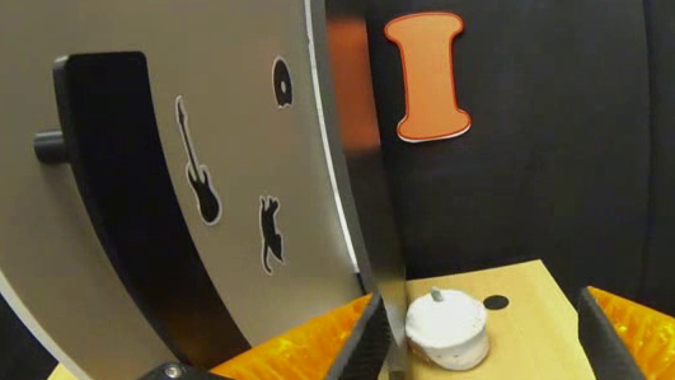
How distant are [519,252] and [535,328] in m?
0.135

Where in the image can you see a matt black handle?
(125, 205)

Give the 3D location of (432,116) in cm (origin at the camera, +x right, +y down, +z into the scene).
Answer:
(8.6, -7.5, 35.4)

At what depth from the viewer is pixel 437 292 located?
25.3 centimetres

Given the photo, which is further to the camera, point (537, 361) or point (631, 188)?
point (631, 188)

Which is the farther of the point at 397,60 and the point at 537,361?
the point at 397,60

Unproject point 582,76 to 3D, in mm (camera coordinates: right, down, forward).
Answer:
(227, -117, 314)

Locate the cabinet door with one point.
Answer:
(78, 155)

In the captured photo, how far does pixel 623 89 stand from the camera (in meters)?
0.309

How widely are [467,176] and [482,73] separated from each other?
112mm

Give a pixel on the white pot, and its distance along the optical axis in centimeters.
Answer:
(446,331), 24.3 centimeters

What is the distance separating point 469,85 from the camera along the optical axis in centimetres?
33.9

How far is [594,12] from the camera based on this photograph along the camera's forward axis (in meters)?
0.287

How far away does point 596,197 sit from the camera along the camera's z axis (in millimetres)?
359

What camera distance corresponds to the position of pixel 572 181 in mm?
357

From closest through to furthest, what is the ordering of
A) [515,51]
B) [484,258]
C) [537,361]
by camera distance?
1. [537,361]
2. [515,51]
3. [484,258]

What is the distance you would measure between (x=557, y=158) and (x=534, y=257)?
13.0 centimetres

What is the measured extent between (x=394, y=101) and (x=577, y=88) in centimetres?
17.6

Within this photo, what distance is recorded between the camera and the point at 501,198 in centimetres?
37.7

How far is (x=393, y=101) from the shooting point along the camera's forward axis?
0.355 meters
